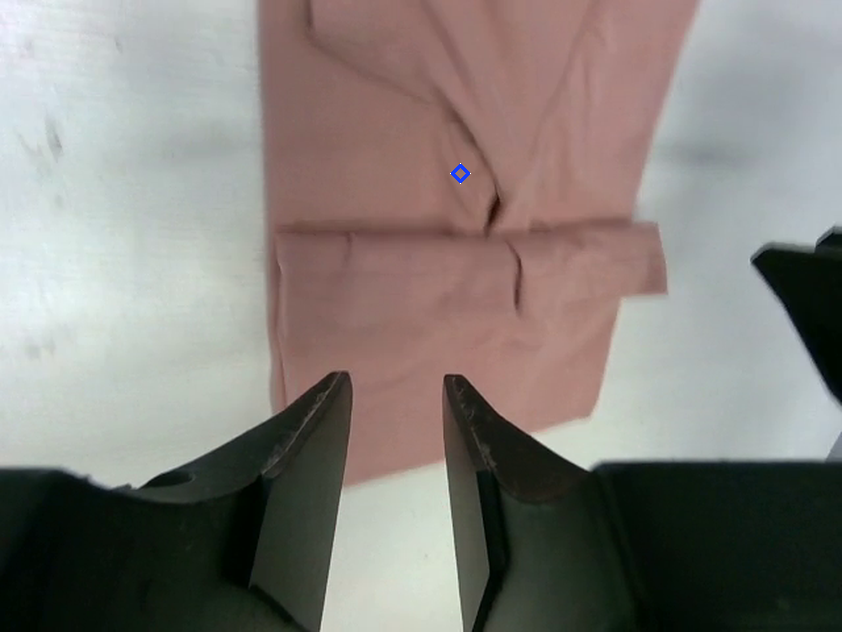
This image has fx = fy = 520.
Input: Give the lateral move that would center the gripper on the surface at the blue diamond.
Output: right by 0.028 m
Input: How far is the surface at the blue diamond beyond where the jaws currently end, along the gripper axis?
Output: approx. 0.150 m
